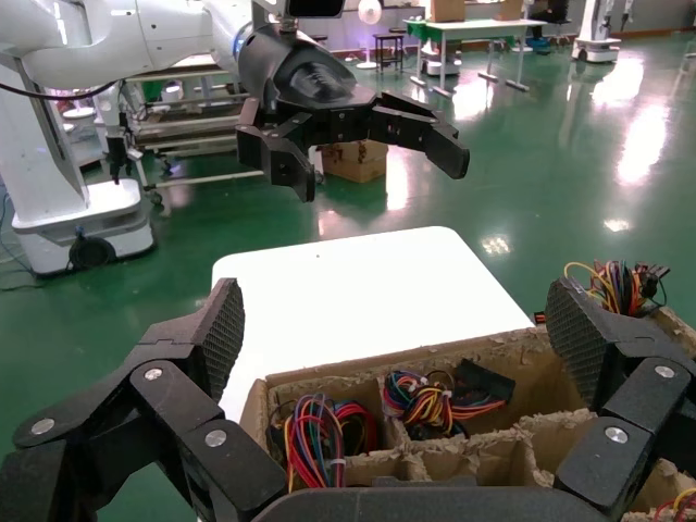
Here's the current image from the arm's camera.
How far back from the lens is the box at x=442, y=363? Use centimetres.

42.2 centimetres

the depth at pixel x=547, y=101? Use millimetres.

4462 millimetres

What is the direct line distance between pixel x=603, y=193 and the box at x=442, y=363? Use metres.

2.888 metres

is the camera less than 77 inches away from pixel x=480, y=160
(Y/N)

N

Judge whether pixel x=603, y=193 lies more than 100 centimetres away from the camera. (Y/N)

Y

